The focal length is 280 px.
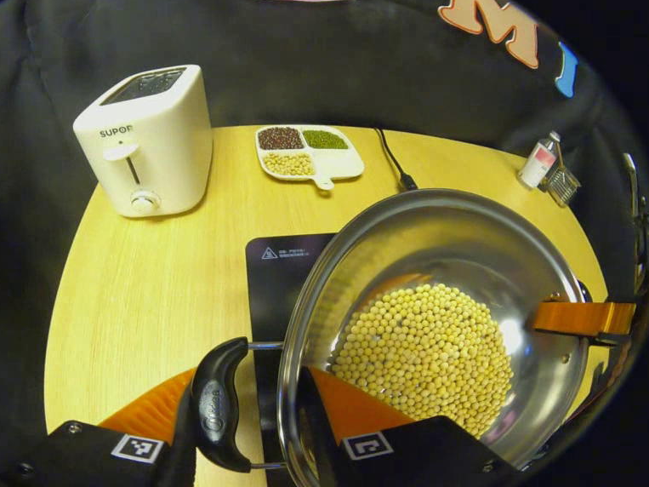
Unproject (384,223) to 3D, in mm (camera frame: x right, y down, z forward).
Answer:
(37, -14, 160)

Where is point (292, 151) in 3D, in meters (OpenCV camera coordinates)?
(-0.041, -0.152, 0.373)

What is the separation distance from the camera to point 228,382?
0.106 m

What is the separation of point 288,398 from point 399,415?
4.8 cm

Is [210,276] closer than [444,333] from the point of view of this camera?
No

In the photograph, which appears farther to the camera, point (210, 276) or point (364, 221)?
point (210, 276)

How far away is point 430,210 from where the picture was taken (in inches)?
6.70

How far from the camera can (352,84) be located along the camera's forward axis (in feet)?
1.292

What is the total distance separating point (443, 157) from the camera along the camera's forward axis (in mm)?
494

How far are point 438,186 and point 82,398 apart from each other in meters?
0.553

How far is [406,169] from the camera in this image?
0.428m

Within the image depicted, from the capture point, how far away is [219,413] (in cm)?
9.0

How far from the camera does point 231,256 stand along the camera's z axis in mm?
256

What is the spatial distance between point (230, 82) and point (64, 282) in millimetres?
397

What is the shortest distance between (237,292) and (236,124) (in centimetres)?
34.4

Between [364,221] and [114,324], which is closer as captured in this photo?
[364,221]

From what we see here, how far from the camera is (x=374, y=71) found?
37.6 cm

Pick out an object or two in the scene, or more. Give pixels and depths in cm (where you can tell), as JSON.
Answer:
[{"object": "cooktop", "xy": [287, 283], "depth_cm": 21.4}, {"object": "black side handle", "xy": [216, 406], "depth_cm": 9.2}, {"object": "toaster", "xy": [146, 142], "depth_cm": 18.9}, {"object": "small bottle", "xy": [537, 163]}, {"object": "pot", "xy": [431, 324], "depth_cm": 19.5}, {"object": "desk", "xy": [133, 283], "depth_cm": 21.2}]
